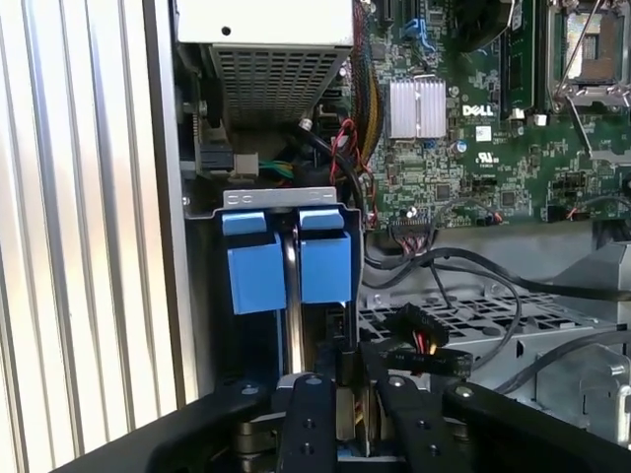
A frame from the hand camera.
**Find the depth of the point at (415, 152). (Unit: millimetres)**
299 mm

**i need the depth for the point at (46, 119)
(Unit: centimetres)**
27.4 cm

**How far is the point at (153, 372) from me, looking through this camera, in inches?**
12.1 in

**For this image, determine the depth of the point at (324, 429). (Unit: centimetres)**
8.5 cm

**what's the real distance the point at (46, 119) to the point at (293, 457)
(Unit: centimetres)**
30.3 cm

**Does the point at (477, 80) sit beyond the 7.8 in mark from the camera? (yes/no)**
yes

